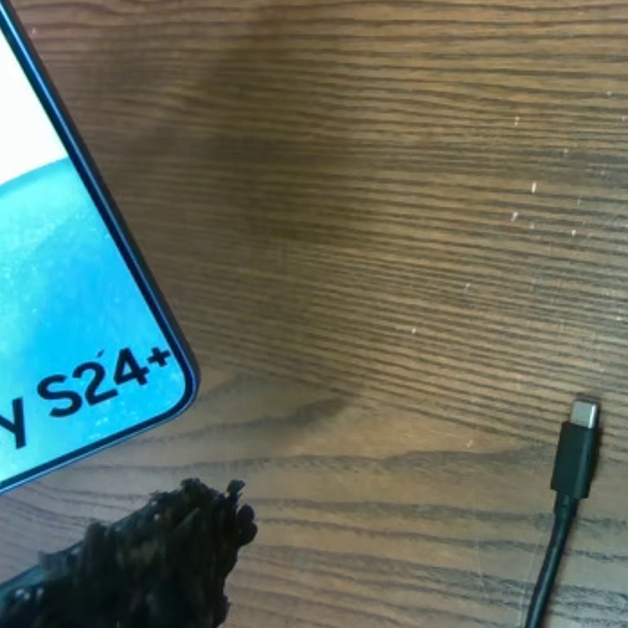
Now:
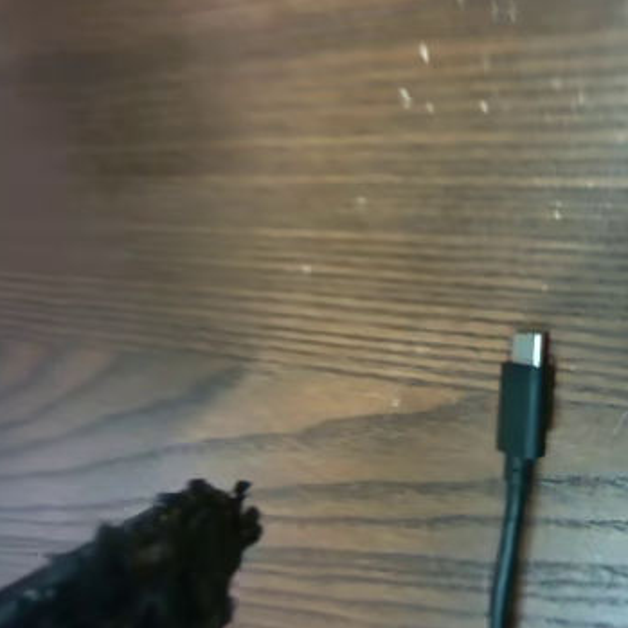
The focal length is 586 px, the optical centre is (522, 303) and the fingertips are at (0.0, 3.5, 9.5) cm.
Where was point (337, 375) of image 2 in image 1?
[424, 416]
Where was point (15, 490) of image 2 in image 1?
[116, 479]
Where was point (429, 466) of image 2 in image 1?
[489, 498]
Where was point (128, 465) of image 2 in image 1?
[226, 469]
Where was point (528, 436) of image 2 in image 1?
[578, 479]
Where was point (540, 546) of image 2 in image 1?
[572, 572]
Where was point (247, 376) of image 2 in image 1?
[347, 408]
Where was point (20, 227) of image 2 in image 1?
[176, 264]
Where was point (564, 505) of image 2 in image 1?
[595, 541]
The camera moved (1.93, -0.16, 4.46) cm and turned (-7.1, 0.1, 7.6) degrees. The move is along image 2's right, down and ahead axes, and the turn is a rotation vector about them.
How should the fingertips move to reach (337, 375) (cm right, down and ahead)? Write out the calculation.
Match in image 1: (424, 416)
Lens distortion: small
Without the rotation = (424, 416) rotated by (7.1, -0.1, -7.6) degrees = (435, 354)
Disparity in x = 435 - 337 = 98 px
Pixels from centre = 435 - 522 = -87 px
Depth = (focal length * move right - pixels from centre * move ahead) / disparity = (586 * 1.93 - (-87) * 4.46) / 98 = (1130.98 - (-388.02)) / 98 = 1519 / 98 = 15.5 cm
Right of the camera = (x - centre x) * depth / focal length = (337 - 522) * 15.5 / 586 = -4.9 cm
Down from the camera = (y - centre y) * depth / focal length = (375 - 303) * 15.5 / 586 = 1.9 cm
Offset = (right, down, depth) - fingertips = (-4.9, 1.9, 15.5) - (0.0, 3.5, 9.5) = (-4.9, -1.6, 6.0) cm
If I closed now, would that point be between the fingertips? no
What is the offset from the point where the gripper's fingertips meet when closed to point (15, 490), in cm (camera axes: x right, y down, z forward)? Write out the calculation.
Match in image 1: (116, 479)
Lens distortion: small
Without the rotation = (116, 479) rotated by (7.1, -0.1, -7.6) degrees = (150, 452)
Disparity in x = 150 - 15 = 135 px
Pixels from centre = 150 - 522 = -372 px
Depth = (focal length * move right - pixels from centre * move ahead) / disparity = (586 * 1.93 - (-372) * 4.46) / 135 = (1130.98 - (-1659.12)) / 135 = 2790.1 / 135 = 20.7 cm
Right of the camera ≈ -18.2 cm
Down from the camera ≈ 6.7 cm
Offset = (right, down, depth) - fingertips = (-18.2, 6.7, 20.7) - (0.0, 3.5, 9.5) = (-18.2, 3.2, 11.2) cm
If I closed now, would that point be between the fingertips? no
